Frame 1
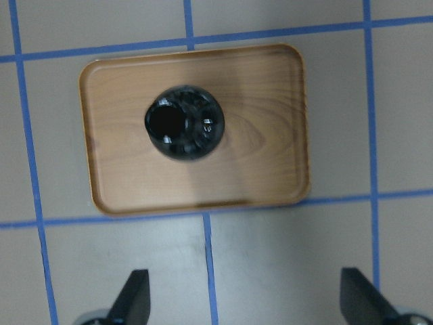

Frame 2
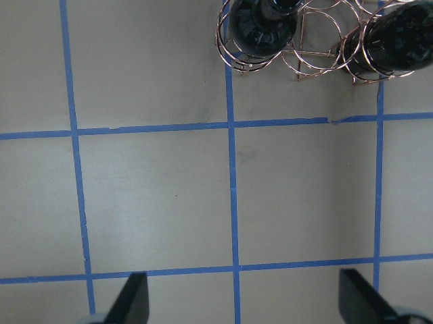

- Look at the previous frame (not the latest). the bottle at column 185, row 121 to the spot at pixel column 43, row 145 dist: 27.5 cm
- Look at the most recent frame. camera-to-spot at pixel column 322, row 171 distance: 50.6 cm
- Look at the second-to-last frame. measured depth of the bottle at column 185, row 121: 28.4 cm
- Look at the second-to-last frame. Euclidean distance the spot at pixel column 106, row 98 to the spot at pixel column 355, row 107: 35.0 cm
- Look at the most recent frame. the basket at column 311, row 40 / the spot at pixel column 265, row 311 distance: 45.1 cm
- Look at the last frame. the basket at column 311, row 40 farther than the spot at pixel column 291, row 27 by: 16.3 cm
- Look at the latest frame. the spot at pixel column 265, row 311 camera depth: 53.5 cm
